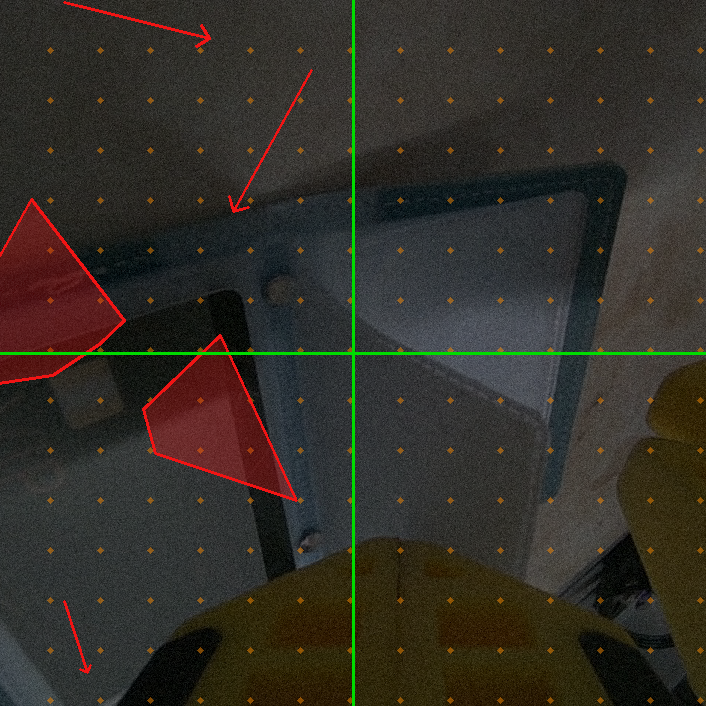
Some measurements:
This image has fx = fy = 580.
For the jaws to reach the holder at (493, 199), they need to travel 2.1 cm to the right, 4.7 cm up and 6.5 cm forward.
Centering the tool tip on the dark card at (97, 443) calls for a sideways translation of 5.1 cm to the left.
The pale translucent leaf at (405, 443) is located 2.0 cm from the end effector's fingertips.
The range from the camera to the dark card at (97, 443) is 9.7 cm.
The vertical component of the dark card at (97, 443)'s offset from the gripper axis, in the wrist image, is 1.6 cm up.
